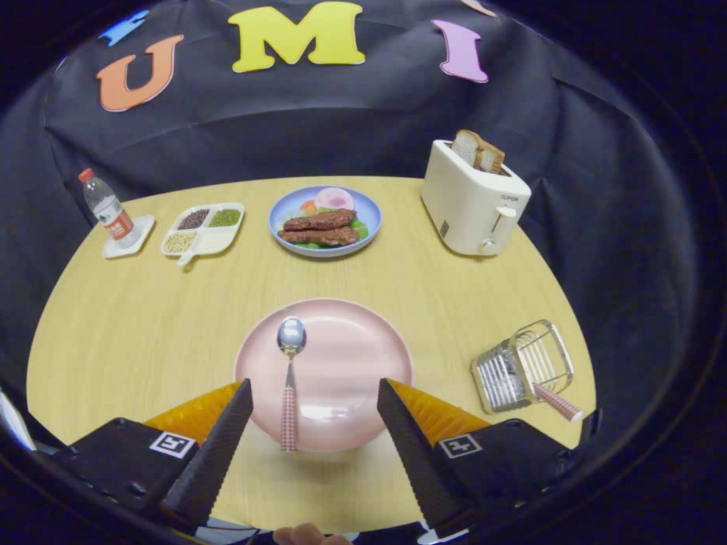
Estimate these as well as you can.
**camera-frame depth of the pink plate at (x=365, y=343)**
30.4 centimetres

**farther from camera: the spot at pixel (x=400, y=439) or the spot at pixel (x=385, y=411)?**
the spot at pixel (x=385, y=411)

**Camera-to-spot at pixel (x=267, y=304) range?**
33.3 centimetres

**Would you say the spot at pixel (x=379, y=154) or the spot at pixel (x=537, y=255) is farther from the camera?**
the spot at pixel (x=379, y=154)

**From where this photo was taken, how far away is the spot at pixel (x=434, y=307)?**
36.2 centimetres

